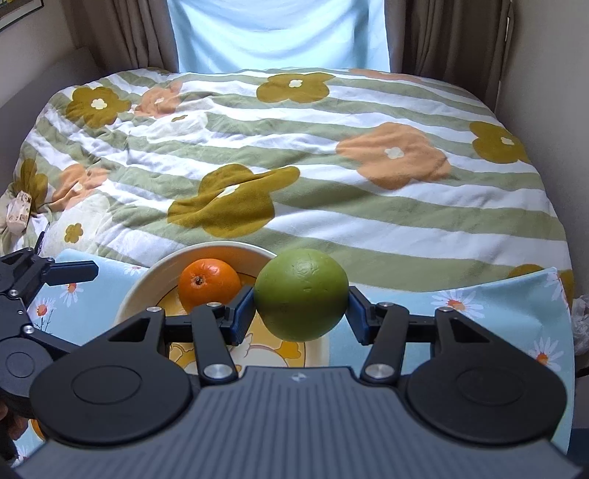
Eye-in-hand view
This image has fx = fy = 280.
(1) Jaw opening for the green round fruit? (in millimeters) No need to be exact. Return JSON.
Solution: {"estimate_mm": 44}
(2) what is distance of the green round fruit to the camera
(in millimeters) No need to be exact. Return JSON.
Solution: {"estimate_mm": 118}
